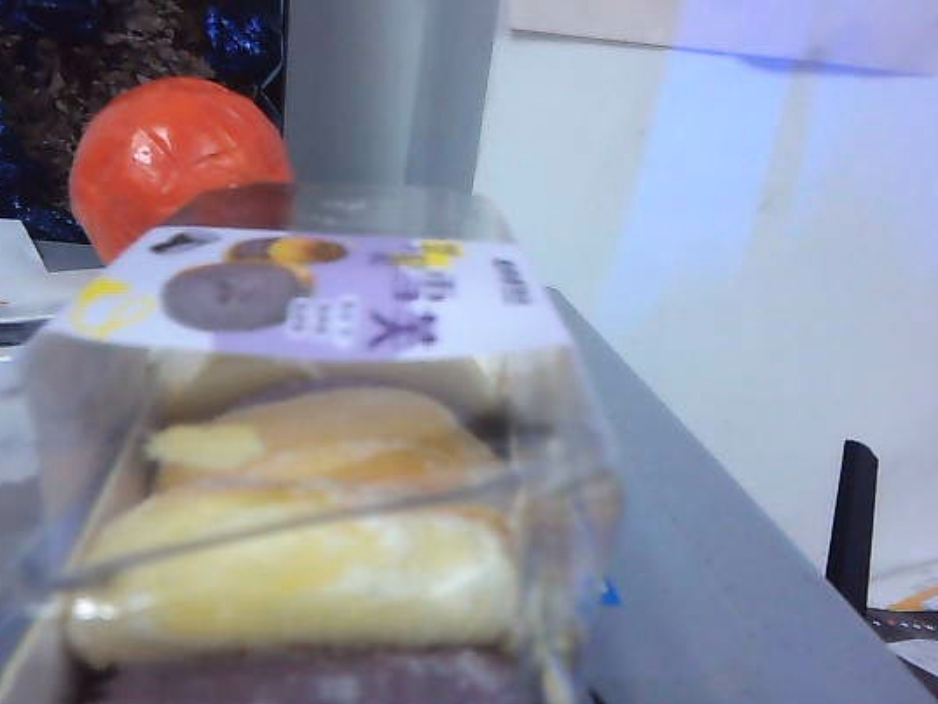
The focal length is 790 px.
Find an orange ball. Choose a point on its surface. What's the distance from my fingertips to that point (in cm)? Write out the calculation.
Where the fingertips would meet: pixel (314, 641), depth ≈ 9.6 cm
Orange ball: pixel (175, 138), depth ≈ 25.5 cm
Forward = object depth − fingertip depth = 25.5 − 9.6 = 15.9 cm
Right of the fingertips ≈ -6.0 cm
Down from the fingertips ≈ -9.9 cm
Straight-line distance = √(forward² + right² + down²) = √(15.9² + (-6.0)² + (-9.9)²) = 19.7 cm
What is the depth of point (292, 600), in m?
0.085
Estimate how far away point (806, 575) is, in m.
0.173
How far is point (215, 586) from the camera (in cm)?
8.5
